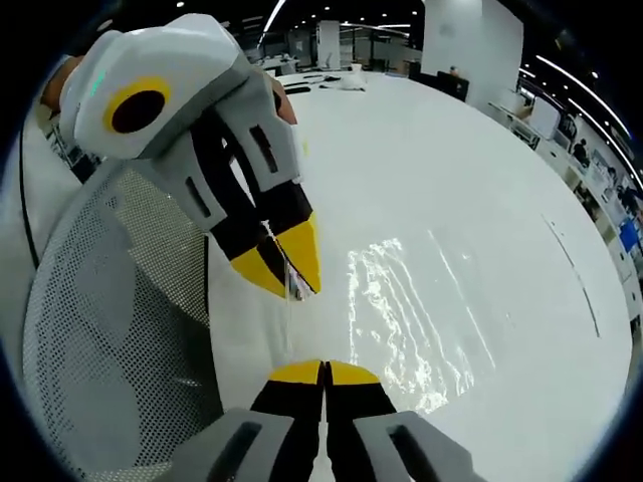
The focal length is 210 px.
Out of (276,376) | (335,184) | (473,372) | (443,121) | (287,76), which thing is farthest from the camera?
(287,76)

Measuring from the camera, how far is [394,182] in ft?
0.923

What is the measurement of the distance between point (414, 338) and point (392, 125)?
18.56 inches

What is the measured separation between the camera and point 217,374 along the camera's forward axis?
0.487ft

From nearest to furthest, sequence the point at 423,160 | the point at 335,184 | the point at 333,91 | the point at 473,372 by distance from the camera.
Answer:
the point at 473,372 < the point at 335,184 < the point at 423,160 < the point at 333,91

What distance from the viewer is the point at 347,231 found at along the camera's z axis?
0.231 m

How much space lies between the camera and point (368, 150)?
0.336 meters

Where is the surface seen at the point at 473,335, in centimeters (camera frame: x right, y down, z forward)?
(14.7, 7.7, 15.7)

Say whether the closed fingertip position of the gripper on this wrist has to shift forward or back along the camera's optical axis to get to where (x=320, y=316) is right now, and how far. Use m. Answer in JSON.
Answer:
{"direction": "forward", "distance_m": 0.051}

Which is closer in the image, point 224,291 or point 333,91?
point 224,291

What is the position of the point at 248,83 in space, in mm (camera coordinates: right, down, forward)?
(-36, -84, 73)

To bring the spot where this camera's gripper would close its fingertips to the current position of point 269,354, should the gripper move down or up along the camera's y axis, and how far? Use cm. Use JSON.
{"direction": "down", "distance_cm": 2.7}

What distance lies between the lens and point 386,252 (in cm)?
21.4

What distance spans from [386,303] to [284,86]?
1017mm

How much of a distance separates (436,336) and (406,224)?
0.436 ft

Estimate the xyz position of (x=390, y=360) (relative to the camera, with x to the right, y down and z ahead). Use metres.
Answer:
(0.056, 0.087, 0.154)

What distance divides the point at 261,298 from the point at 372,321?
10.2 centimetres

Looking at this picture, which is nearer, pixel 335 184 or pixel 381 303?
pixel 381 303

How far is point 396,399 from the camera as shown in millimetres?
135

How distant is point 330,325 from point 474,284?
0.163 m

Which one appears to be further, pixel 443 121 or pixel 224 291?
pixel 443 121

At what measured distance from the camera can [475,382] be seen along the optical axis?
0.132 m

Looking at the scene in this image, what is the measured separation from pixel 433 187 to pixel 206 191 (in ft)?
0.983

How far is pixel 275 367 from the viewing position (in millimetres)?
154

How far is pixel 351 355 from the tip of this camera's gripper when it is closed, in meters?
0.042

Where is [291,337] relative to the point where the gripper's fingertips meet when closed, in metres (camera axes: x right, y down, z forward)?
(-0.037, 0.013, 0.041)

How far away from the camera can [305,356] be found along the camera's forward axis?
6.28 inches
